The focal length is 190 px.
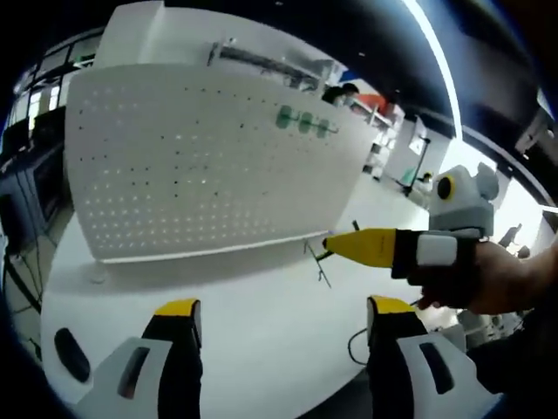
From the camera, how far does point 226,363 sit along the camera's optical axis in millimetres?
208

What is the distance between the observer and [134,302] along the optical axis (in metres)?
0.230

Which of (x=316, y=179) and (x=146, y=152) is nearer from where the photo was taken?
(x=146, y=152)

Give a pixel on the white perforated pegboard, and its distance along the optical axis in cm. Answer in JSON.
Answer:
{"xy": [209, 157], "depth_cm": 28.4}

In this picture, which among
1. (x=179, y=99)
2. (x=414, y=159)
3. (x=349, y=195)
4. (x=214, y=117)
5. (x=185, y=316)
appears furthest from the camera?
(x=414, y=159)

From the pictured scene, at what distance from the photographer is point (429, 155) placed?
385.3 cm

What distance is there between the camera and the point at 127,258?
0.286 m

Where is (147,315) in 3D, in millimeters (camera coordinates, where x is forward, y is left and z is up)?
(223, 233, -178)

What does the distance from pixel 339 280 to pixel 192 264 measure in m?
0.354

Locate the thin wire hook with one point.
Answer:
(317, 260)

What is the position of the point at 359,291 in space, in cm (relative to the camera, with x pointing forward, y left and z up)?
(41.5, -19.9, -19.8)

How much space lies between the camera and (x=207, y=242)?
38.0cm

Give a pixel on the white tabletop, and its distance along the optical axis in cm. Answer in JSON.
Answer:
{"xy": [261, 297], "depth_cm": 34.4}

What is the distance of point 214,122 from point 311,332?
1.323 feet

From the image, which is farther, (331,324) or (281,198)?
(281,198)

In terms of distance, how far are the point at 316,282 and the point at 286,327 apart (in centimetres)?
14.9

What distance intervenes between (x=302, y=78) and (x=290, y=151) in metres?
2.834

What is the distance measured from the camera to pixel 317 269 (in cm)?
45.7

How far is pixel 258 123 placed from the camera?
11.50 inches

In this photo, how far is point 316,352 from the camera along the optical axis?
0.259 metres
